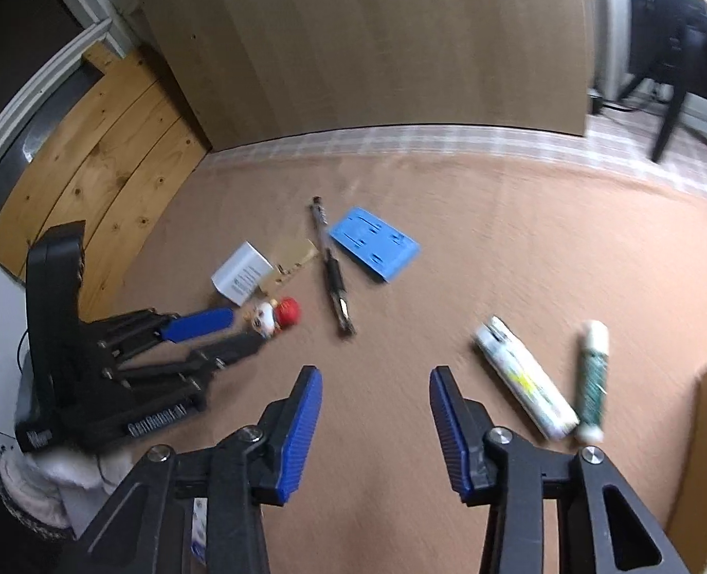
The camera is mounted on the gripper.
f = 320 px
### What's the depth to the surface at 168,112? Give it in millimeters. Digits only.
441

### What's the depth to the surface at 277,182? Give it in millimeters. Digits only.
356

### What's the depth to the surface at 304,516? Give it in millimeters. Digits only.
174

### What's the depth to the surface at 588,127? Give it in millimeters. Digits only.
234

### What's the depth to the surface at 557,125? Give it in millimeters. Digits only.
238

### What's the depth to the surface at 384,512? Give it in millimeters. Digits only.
160

